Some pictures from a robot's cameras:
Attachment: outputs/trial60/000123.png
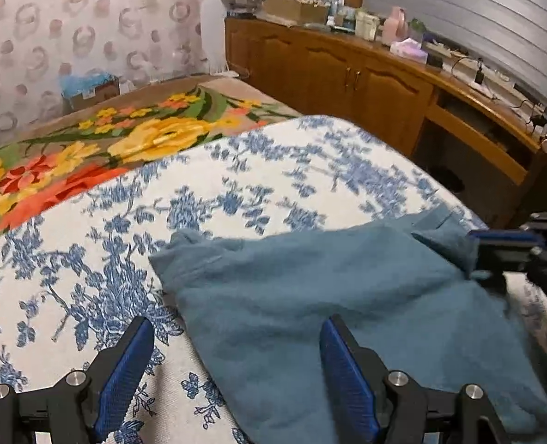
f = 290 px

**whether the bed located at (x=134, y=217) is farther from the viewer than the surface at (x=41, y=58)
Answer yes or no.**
no

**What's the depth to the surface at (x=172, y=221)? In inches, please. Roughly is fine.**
about 7 inches

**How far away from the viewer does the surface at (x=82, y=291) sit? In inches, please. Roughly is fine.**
about 6 inches

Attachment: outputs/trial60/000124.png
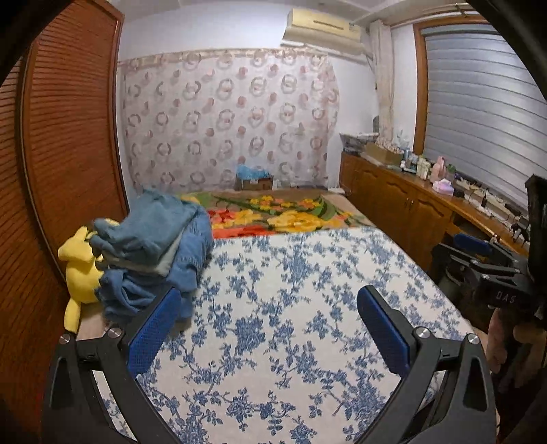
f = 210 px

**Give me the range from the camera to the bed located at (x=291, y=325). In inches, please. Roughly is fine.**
about 12 inches

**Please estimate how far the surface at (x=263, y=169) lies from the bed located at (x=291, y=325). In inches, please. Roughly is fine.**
about 77 inches

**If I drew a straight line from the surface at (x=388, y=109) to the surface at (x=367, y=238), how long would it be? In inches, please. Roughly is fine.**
about 76 inches

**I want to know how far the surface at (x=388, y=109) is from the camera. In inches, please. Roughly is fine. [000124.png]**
about 64 inches

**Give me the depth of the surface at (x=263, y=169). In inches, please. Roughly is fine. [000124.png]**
about 82 inches

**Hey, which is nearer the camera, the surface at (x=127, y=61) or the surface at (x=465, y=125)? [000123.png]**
the surface at (x=465, y=125)

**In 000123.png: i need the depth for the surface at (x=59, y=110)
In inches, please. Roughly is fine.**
about 50 inches

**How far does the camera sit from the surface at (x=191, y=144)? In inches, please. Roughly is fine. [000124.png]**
about 72 inches

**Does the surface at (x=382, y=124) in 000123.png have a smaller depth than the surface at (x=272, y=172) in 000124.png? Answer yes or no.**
yes

